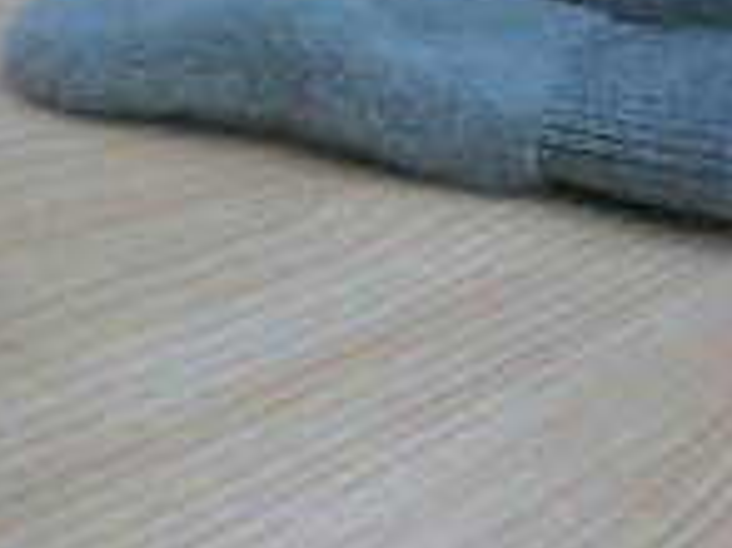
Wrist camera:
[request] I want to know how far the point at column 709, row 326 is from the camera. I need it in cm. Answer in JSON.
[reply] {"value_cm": 24.1}
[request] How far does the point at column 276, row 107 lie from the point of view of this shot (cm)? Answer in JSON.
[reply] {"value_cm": 29.1}
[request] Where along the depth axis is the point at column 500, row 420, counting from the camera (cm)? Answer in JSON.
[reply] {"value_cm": 20.7}
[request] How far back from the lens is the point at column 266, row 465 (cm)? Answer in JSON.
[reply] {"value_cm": 19.0}
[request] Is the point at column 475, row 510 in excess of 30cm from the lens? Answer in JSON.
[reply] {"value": false}
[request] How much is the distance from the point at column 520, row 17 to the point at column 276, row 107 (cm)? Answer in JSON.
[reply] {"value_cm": 7.7}
